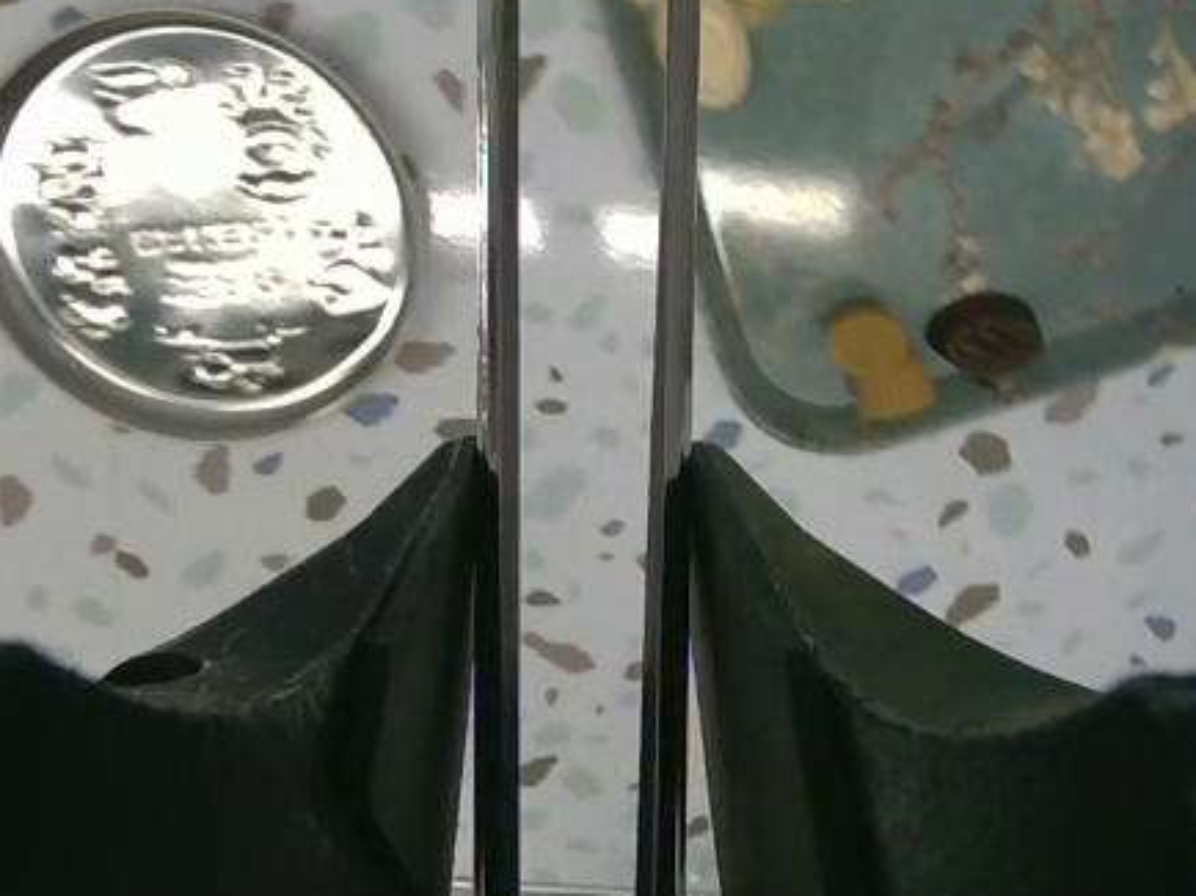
Prompt: distance the tray seen at (1131, 92) and the round metal lid seen at (194, 221)
Response: 11.5 inches

Prompt: will need to grip the round metal lid seen at (194, 221), how wide is it
Response: 5.3 inches

Prompt: Checking: how far is the tray seen at (1131, 92) from my camera right now?
Response: 13.0 inches

